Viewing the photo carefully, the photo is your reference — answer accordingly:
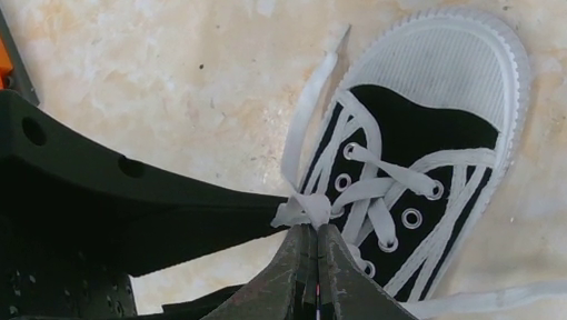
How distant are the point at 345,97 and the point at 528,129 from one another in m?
0.09

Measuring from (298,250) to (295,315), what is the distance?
3.4cm

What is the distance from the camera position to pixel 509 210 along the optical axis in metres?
0.23

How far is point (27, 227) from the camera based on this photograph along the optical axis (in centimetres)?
13.2

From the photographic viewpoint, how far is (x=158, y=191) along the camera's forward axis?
150 mm

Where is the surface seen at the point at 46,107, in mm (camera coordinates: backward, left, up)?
(-393, 184, 41)

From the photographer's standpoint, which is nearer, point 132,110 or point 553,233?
point 553,233

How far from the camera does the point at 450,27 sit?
20.5 centimetres

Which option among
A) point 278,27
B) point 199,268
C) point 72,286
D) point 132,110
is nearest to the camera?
point 72,286

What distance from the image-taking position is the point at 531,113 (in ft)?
0.74

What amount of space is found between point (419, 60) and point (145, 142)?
0.21 meters

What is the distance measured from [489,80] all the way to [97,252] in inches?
6.51

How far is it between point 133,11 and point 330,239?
28.2cm

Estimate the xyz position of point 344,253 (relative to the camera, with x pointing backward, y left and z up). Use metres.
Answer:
(-0.112, -0.014, -0.022)

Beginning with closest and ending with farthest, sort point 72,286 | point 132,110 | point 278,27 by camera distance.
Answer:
1. point 72,286
2. point 278,27
3. point 132,110

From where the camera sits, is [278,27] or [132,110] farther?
[132,110]

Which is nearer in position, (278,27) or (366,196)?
(366,196)

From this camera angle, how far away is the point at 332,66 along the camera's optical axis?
0.909 ft

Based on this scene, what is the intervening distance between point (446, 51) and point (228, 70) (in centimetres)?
15.0

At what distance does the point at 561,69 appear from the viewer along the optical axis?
220 mm

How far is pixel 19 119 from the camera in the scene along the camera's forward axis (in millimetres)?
118

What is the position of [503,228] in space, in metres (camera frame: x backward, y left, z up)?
(-0.233, -0.111, -0.035)

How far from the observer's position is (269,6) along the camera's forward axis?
0.975 ft
